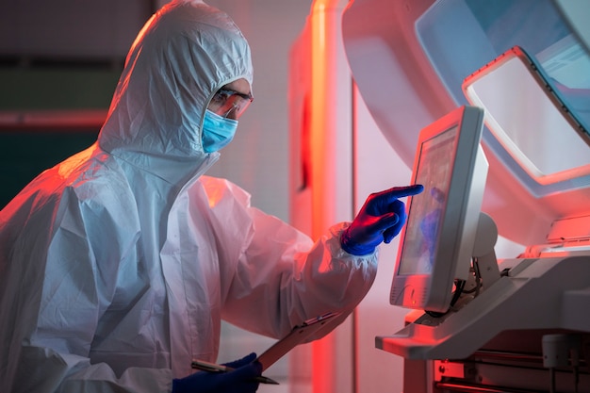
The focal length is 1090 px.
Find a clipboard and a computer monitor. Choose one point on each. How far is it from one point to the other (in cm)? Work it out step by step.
Clipboard: pixel (298, 337), depth ≈ 193.4 cm
Computer monitor: pixel (441, 211), depth ≈ 156.3 cm
Offset across the image ≈ 30.7 cm
Depth offset = 193.4 - 156.3 = 37.1 cm
Total distance = √(offset across the image² + depth offset²) = √(30.7² + 37.1²) = 48.2 cm
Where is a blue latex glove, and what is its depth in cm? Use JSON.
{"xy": [377, 221], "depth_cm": 187.7}
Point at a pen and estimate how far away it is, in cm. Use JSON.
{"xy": [225, 369], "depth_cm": 185.3}
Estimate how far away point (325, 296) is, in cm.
205.4
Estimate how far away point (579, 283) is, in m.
1.531
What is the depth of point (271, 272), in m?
2.195
